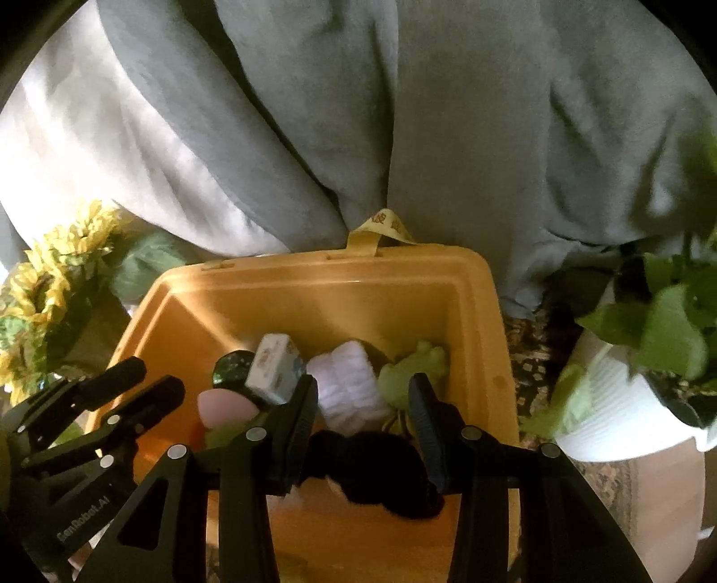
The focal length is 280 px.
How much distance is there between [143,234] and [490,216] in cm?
32.4

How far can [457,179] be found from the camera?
138 millimetres

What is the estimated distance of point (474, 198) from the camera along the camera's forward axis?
0.148 metres

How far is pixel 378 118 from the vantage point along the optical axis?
0.152m

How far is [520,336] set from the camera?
0.263 meters

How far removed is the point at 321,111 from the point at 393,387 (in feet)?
0.680

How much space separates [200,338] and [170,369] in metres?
0.053

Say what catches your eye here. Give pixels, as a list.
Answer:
- leafy plant (663, 323)

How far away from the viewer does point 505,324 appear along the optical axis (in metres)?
0.269

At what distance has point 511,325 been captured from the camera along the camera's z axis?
10.53 inches

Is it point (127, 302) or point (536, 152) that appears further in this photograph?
point (127, 302)

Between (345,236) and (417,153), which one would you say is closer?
(417,153)

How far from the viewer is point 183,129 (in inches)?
5.54

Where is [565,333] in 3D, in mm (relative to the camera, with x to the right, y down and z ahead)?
(219, 28, 239)

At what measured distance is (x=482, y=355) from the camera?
5.02 inches

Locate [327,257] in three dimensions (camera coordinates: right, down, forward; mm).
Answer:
(-24, -36, 190)

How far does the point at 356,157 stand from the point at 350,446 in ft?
0.644

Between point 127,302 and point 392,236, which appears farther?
point 127,302
